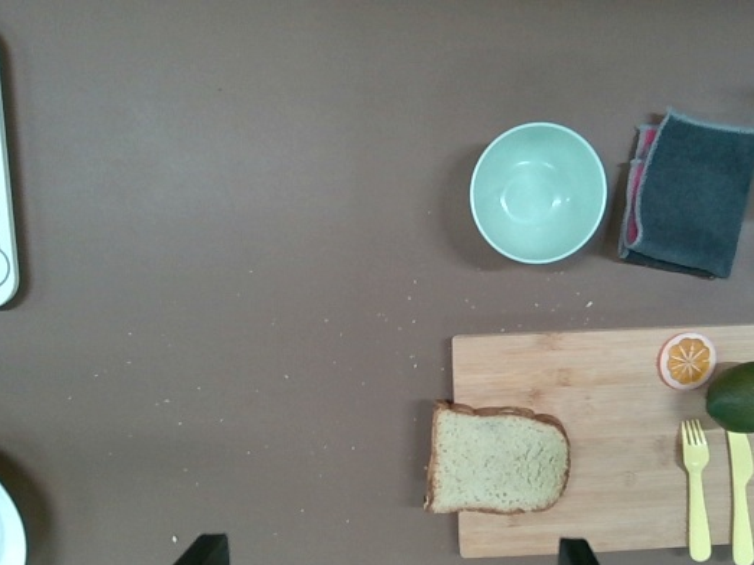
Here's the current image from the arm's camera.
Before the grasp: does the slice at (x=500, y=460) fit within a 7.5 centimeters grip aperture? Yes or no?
no
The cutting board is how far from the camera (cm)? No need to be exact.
56 centimeters
